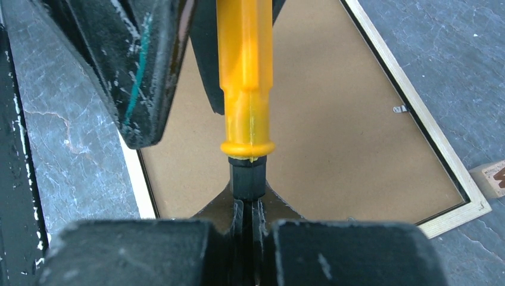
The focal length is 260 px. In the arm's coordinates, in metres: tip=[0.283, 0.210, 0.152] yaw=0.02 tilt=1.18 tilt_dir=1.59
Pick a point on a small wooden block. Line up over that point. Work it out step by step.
Small wooden block: pixel (488, 174)
Spot straight below the gripper: (248, 172)
Offset right in the image ≈ 0.244 m
Offset up in the image ≈ 0.017 m
Image right, in the arm's axes = (cos(yaw), sin(yaw)) = (cos(0.02), sin(0.02)) = (1.000, 0.020)
Image up, in the arm's axes = (-sin(yaw), cos(yaw)) = (-0.020, 1.000)
Move = offset right × image right + offset up × image up = 0.244 × (1.000, 0.020) + 0.017 × (-0.020, 1.000) = (0.244, 0.022) m
New position = tip + move = (0.283, 0.210) + (0.244, 0.022) = (0.527, 0.232) m
Length of the move = √(0.244² + 0.022²) = 0.245 m
Lined up before moving (within 0.02 m)? 0.245 ≥ 0.02, so no
